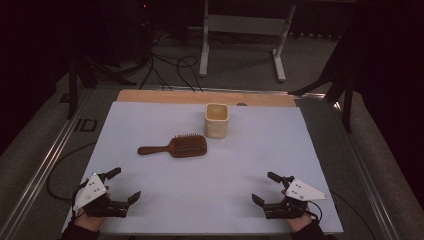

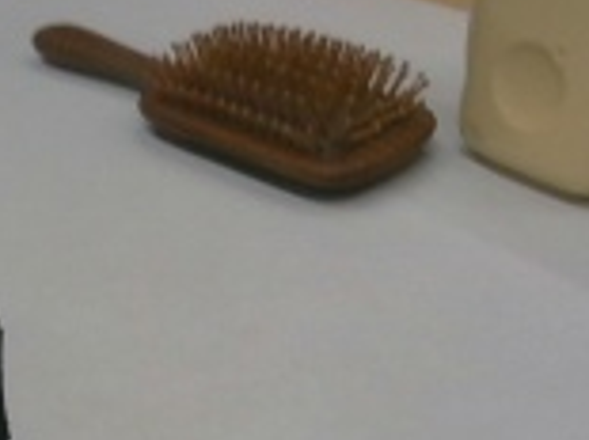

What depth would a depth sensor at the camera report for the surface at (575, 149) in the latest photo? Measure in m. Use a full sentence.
The distance from the camera to the surface at (575, 149) in the latest photo comes out to 0.317 m.
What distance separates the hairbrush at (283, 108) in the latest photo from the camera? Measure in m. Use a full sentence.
Along the camera's viewing axis, the hairbrush at (283, 108) in the latest photo is 0.340 m out.
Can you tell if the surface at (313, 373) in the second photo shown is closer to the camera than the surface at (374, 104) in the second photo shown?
yes
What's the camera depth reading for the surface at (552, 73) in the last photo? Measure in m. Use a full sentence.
Judging by eye, the surface at (552, 73) in the last photo is 0.312 m from the camera.
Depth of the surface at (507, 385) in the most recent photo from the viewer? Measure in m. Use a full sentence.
The depth of the surface at (507, 385) in the most recent photo is 0.238 m.
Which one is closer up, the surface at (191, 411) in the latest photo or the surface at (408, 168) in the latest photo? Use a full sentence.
Weighing the surface at (191, 411) in the latest photo against the surface at (408, 168) in the latest photo for camera distance, the nearer is the surface at (191, 411) in the latest photo.
